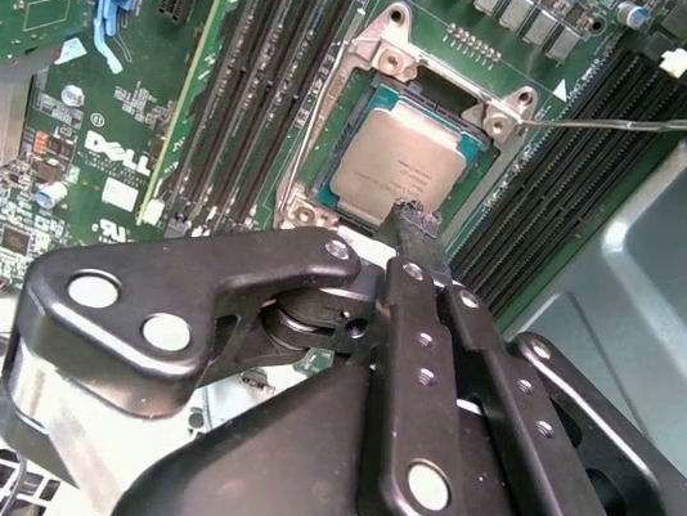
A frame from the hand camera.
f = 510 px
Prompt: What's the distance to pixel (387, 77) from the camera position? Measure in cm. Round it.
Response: Somewhere near 18 cm.

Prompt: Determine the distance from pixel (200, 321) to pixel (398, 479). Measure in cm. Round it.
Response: 4 cm

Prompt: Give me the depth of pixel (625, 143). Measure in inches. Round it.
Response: 8 in or so.

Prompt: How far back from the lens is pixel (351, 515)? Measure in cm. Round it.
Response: Pixel (351, 515) sits about 6 cm away.

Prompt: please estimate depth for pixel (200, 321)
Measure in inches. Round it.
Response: It's about 3 in away.

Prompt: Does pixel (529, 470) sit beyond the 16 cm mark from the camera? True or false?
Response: false

